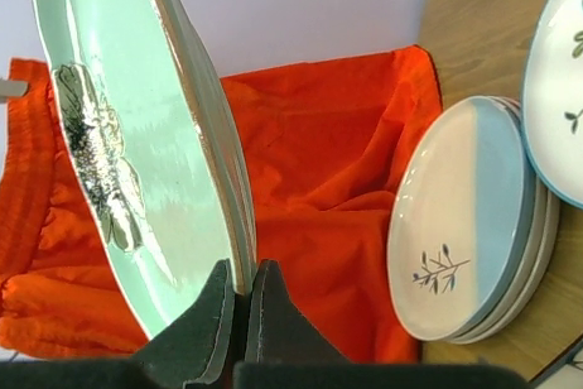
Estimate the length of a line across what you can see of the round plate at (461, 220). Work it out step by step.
Real span ≈ 19.6 cm
Opposite edges: (428, 338), (493, 101)
Apparent span = √((493 − 428)² + (338 − 101)²) = 246 px
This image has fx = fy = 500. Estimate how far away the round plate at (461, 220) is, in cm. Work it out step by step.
Distance = focal length × real span ÷ apparent span = 500 × 19.6 ÷ 246 = 39.8 cm
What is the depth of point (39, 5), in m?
0.22
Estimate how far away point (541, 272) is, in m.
0.33
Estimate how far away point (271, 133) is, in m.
0.54
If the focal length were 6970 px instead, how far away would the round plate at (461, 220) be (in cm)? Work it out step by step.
Distance = focal length × real span ÷ apparent span = 6970 × 19.6 ÷ 246 = 555.3 cm
